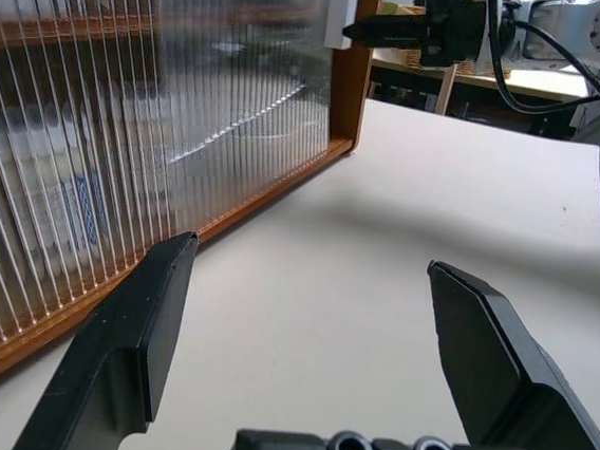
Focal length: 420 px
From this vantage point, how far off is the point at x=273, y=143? 368 millimetres
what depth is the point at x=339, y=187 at 448 millimetres
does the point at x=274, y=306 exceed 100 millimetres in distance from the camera Yes
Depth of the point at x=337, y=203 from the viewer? 418 millimetres
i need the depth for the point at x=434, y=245 369 millimetres
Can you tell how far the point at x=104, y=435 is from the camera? 66 millimetres
